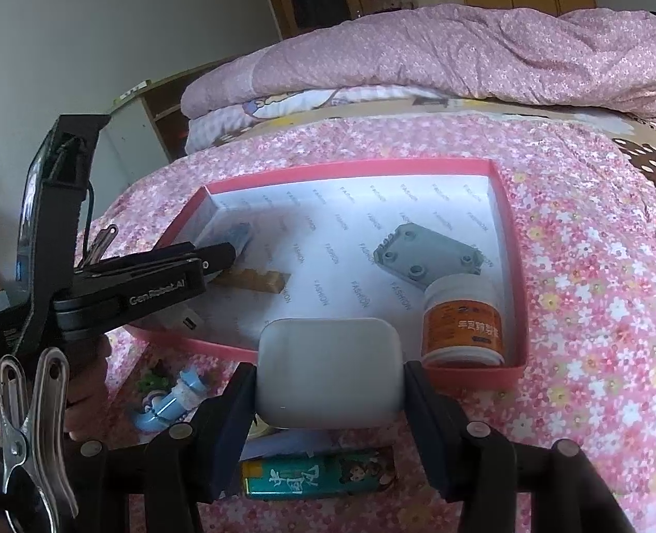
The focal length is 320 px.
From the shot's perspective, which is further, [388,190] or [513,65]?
[513,65]

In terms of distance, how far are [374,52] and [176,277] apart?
0.678m

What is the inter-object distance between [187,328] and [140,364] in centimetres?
6.2

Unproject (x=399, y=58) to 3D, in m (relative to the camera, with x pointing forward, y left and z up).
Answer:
(0.567, -0.151, 0.449)

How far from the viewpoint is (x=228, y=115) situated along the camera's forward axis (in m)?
0.779

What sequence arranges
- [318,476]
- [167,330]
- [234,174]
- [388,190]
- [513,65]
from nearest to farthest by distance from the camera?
[318,476], [167,330], [388,190], [234,174], [513,65]

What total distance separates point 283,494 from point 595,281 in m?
0.216

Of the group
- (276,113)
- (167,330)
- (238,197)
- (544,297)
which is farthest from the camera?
(276,113)

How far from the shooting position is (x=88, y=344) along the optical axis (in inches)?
5.16

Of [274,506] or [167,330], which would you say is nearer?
[274,506]

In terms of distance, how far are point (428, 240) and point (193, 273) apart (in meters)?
0.149

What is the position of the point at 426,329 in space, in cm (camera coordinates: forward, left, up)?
(14.3, -4.6, -2.9)

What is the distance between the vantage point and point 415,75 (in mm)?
573

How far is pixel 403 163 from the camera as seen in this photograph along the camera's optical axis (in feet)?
0.820

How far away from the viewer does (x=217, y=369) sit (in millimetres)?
194

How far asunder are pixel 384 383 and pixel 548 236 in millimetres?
176

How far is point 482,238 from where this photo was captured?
20.7 centimetres

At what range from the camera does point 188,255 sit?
0.176 metres

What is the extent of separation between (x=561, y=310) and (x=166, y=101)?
1635 mm

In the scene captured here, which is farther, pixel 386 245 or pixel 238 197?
pixel 238 197

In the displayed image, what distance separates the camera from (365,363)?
105 mm

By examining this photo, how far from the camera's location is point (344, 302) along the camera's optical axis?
0.667 ft

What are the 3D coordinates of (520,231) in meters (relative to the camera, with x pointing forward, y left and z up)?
(0.206, -0.143, 0.028)
